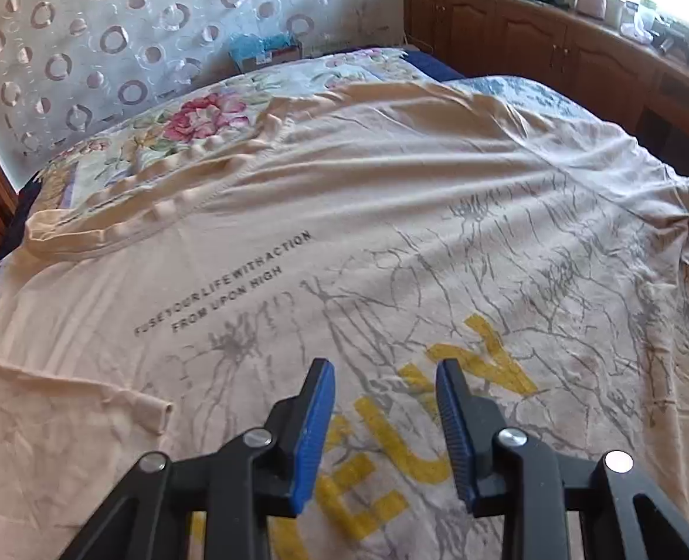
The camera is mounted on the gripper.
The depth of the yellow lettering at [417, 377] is 0.142 metres.
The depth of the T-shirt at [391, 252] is 0.183 metres.
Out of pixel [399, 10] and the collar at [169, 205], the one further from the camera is pixel [399, 10].
